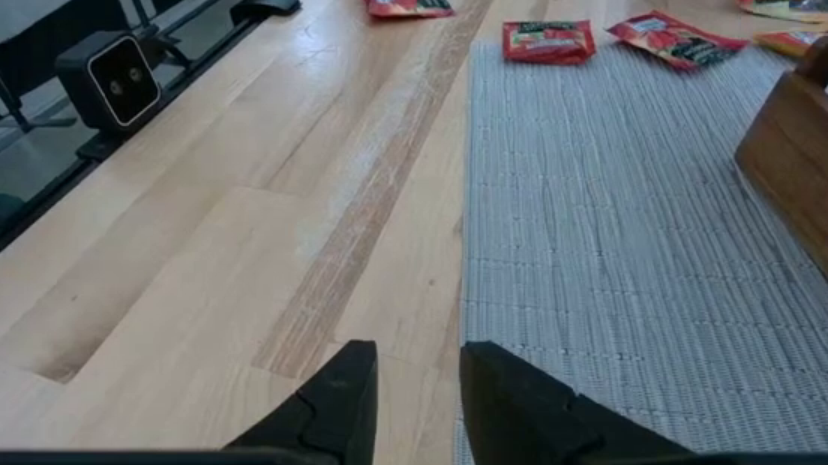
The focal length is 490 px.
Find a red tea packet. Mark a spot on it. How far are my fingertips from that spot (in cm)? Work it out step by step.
Where the fingertips would meet: pixel (418, 351), depth ≈ 10.9 cm
Red tea packet: pixel (654, 32), depth ≈ 35.5 cm
Forward = object depth - fingertip depth = 35.5 - 10.9 = 24.6 cm
Right of the fingertips ≈ 19.7 cm
Down from the fingertips ≈ -19.2 cm
Total distance = √(forward² + right² + down²) = √(24.6² + 19.7² + (-19.2)²) = 36.9 cm
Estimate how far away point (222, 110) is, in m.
0.333
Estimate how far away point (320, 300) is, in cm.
22.1
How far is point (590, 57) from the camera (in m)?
0.349
